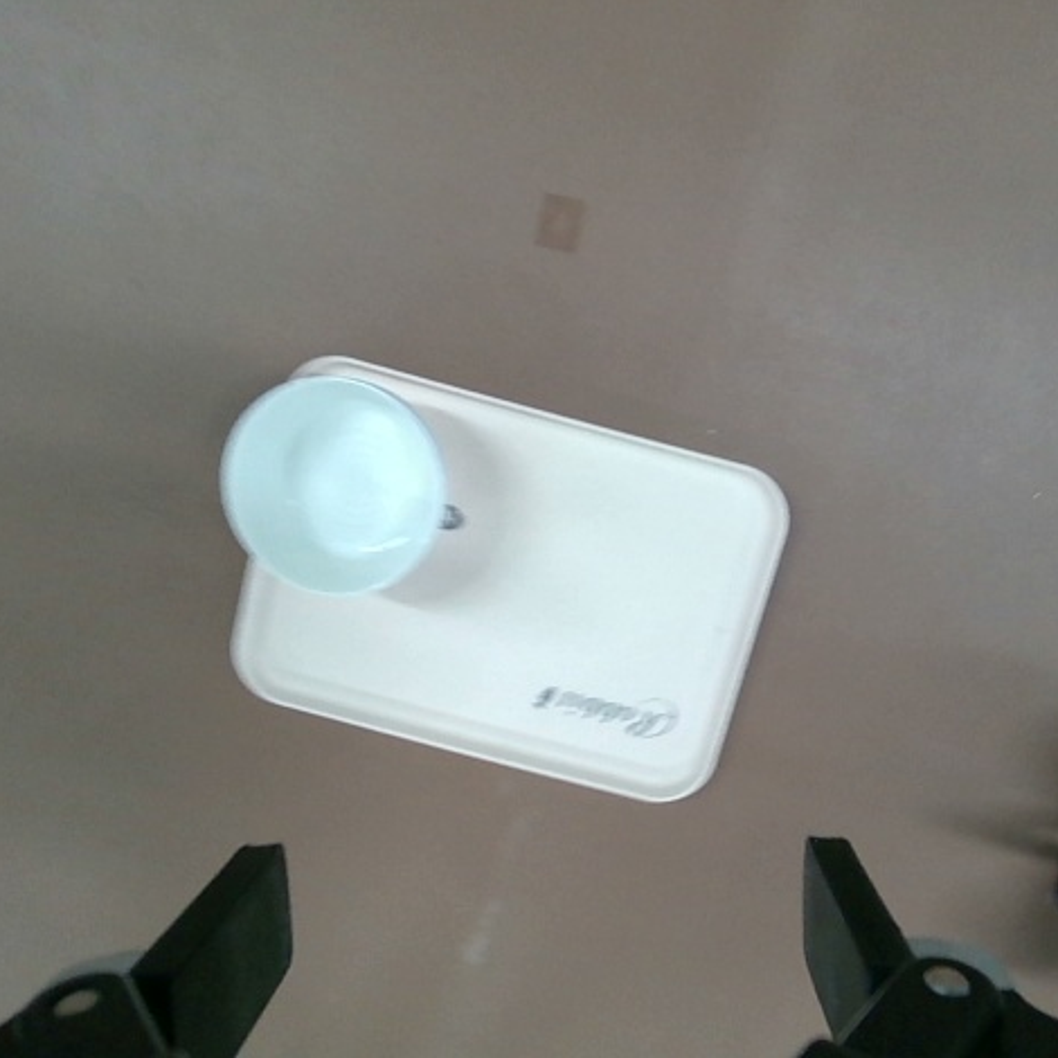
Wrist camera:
What's the z-distance of the cup near [332, 471] from the camera in cm? Use a full sentence. The cup near [332, 471] sits 50.4 centimetres from the camera.
What's the actual width across the cup near [332, 471] in cm? Use a full sentence. The physical width of the cup near [332, 471] comes out to 12.0 centimetres.
